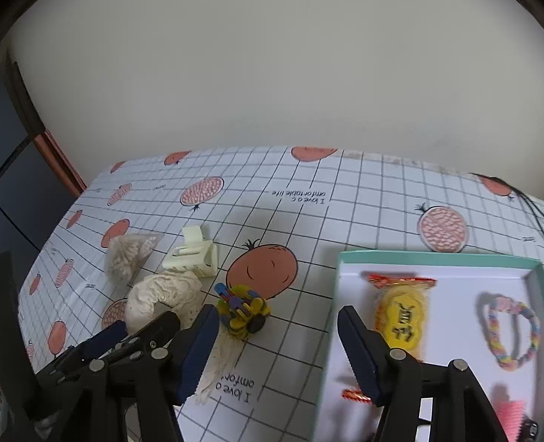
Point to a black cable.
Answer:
(538, 224)

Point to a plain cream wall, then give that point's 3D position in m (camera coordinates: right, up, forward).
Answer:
[272, 77], at (-0.001, 0.231, 0.317)

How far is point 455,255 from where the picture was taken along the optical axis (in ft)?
0.47

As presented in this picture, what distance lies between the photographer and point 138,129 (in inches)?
20.53

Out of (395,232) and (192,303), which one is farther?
(395,232)

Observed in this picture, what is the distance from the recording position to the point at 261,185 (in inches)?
12.07

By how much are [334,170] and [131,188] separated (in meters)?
0.41

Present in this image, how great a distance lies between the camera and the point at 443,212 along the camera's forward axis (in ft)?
0.68

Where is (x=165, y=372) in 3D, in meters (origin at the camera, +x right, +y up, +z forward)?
(-0.038, -0.051, 0.061)

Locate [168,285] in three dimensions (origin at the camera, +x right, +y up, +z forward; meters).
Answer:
(-0.088, -0.053, 0.174)

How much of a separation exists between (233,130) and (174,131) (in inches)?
6.46

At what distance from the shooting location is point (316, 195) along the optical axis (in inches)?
10.60

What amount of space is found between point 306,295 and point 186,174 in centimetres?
30.8

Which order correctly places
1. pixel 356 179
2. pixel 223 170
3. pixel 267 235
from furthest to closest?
pixel 223 170 → pixel 356 179 → pixel 267 235

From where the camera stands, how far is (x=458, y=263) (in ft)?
0.48

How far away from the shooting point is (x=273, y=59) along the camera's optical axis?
29.6 centimetres

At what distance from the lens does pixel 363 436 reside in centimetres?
9.5

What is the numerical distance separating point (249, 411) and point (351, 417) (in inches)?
3.05

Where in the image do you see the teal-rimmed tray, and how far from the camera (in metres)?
(436,258), 0.152 metres

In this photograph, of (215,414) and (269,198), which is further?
(269,198)
